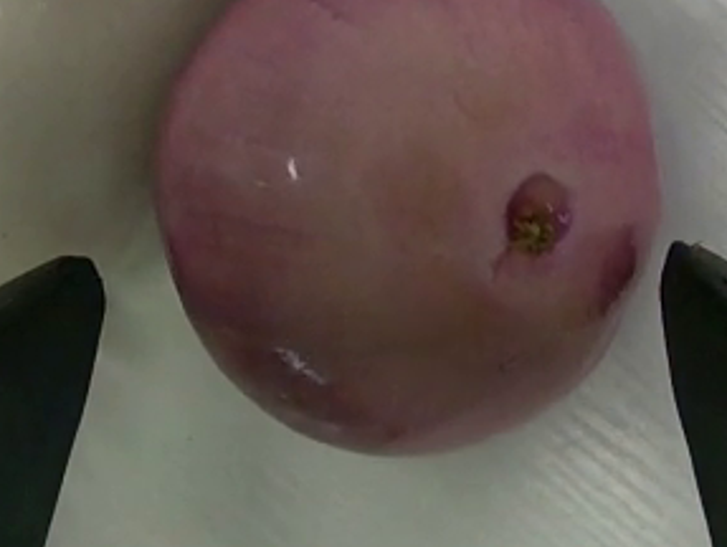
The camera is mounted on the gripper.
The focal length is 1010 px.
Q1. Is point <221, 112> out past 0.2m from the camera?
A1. no

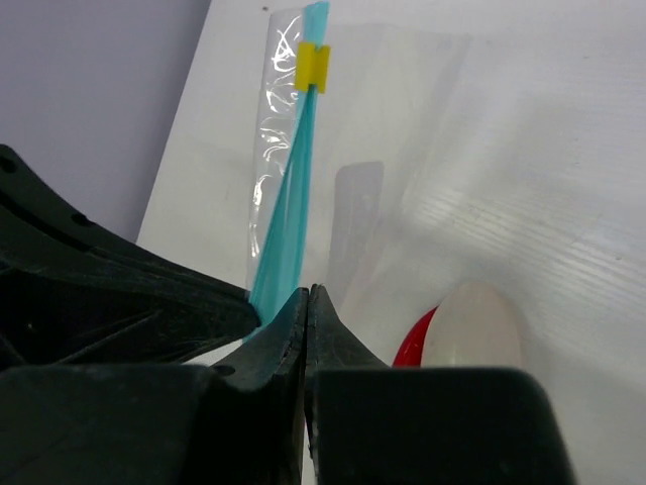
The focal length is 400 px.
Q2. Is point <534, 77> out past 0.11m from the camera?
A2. yes

